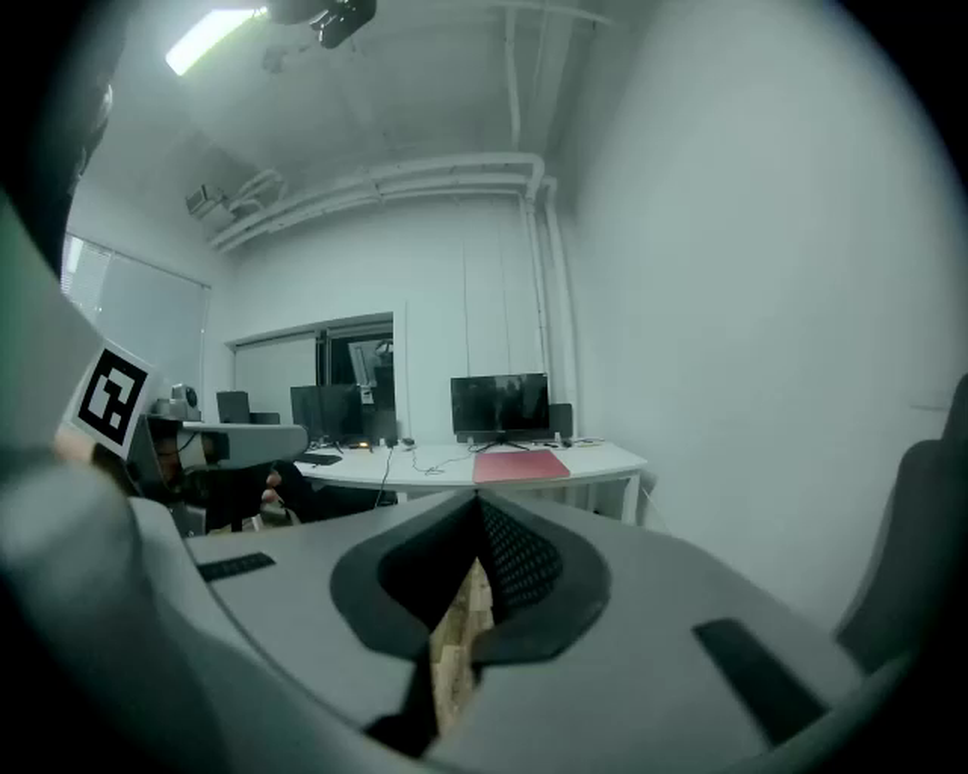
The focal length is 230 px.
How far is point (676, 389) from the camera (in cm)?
89.4
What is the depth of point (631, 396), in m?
1.258
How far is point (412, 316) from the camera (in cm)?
171.0
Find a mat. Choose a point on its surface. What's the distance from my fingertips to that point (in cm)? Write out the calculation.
Where the fingertips would meet: at (467, 487), depth ≈ 10.7 cm
Mat: at (521, 466), depth ≈ 109.9 cm
Ahead = object depth − fingertip depth = 109.9 − 10.7 = 99.2 cm
Right of the fingertips ≈ 20.7 cm
Down from the fingertips ≈ 38.3 cm
Total distance = √(ahead² + right² + down²) = √(99.2² + 20.7² + 38.3²) = 108.3 cm
